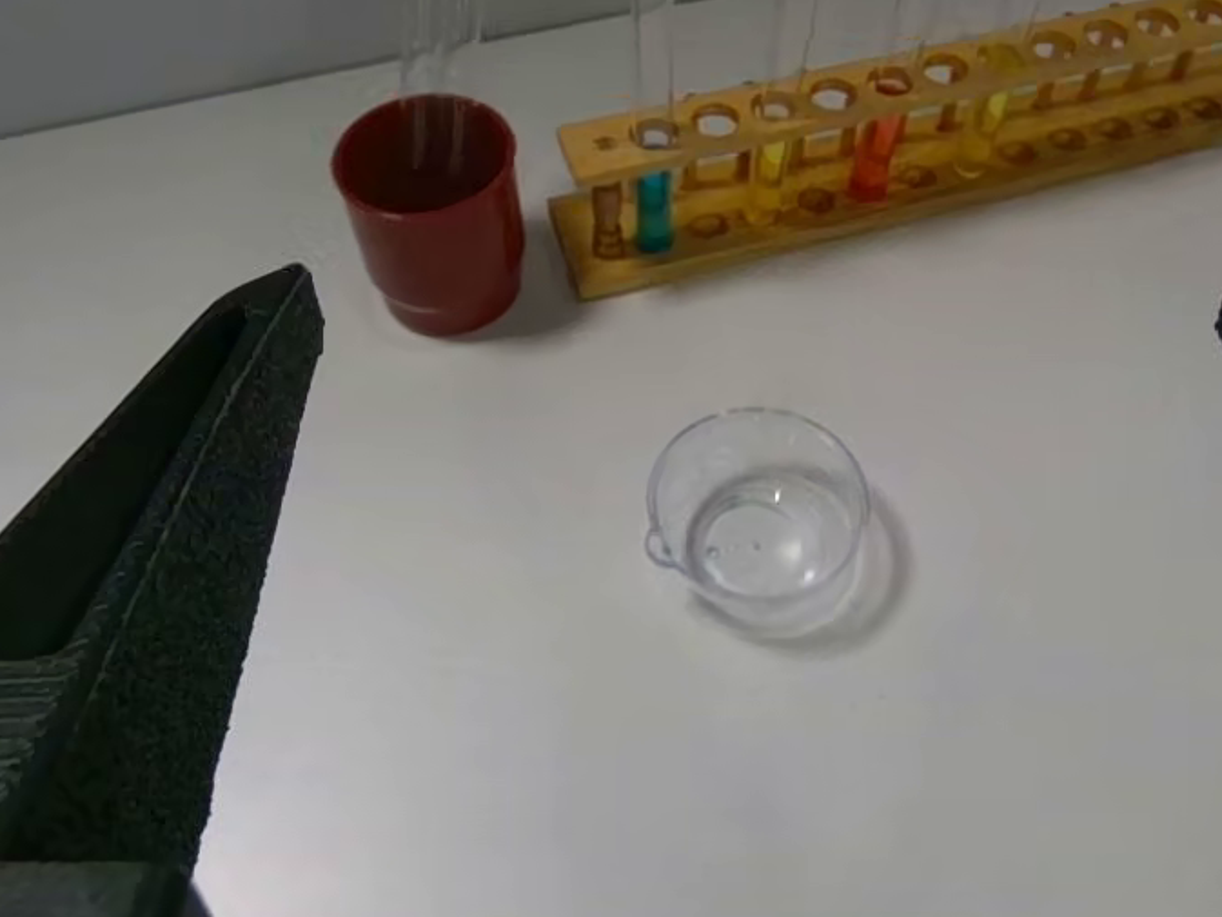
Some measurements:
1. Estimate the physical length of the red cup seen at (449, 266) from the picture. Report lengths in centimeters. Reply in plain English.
It's about 11.0cm long.
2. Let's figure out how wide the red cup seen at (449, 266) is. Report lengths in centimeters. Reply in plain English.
Probably around 7.4cm.
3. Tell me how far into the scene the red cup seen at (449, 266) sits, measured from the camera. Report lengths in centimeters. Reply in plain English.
About 52.2cm.
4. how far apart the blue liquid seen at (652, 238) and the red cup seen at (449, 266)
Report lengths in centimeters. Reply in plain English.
approx 10.5cm
